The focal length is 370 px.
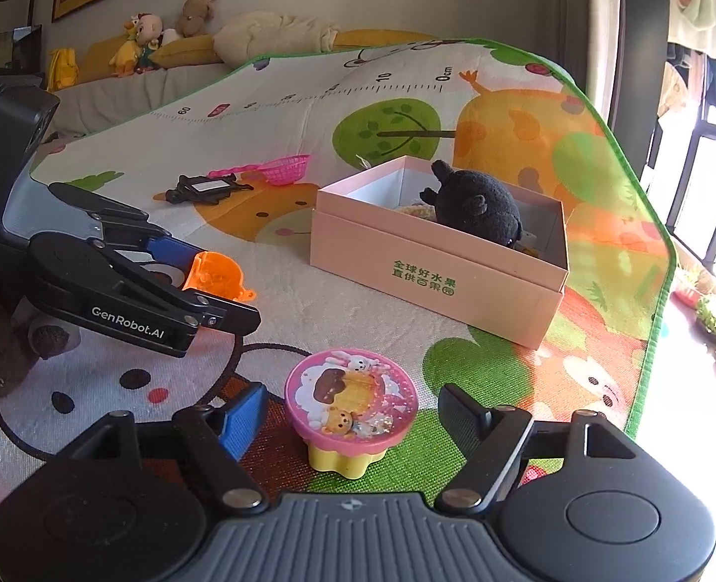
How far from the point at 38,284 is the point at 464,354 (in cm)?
24.7

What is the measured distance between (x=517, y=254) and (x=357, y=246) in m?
0.120

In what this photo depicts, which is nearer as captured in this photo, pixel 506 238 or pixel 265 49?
pixel 506 238

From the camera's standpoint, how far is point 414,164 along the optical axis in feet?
1.406

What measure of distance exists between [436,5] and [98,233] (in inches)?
53.49

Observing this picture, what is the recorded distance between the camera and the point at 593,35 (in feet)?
1.698

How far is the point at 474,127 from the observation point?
1.494 feet

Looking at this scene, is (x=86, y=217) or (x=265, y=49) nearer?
(x=86, y=217)

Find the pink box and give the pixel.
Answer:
(446, 273)

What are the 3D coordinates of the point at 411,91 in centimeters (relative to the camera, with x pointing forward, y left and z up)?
(51.4, -8.4, 31.0)

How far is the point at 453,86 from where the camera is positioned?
494 millimetres

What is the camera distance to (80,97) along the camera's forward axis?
48.75 inches

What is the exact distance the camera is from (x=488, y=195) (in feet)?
0.914

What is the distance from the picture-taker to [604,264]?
37.6cm

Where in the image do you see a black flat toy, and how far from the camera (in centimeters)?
(207,186), 44.0 centimeters

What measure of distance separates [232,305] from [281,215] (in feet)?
0.797

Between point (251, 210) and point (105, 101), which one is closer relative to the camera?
point (251, 210)

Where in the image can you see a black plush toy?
[481,203]

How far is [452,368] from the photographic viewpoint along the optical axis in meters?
0.232

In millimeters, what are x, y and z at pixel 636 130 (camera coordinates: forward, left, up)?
(793, -826, 479)

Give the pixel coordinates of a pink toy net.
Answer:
[277,168]

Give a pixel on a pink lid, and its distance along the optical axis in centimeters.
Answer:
[352, 408], 14.1 centimeters
